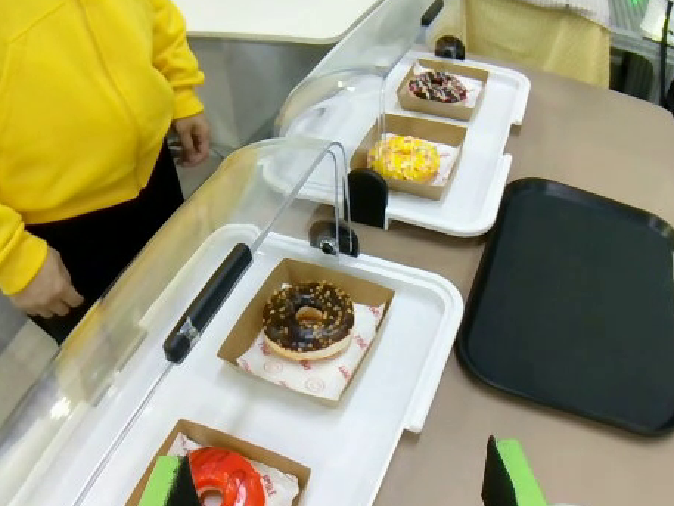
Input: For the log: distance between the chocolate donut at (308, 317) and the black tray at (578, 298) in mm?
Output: around 306 millimetres
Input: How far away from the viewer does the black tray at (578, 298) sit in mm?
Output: around 561 millimetres
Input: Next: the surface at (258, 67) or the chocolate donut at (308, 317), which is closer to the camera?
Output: the chocolate donut at (308, 317)
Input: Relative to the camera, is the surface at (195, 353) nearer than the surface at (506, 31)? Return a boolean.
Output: true
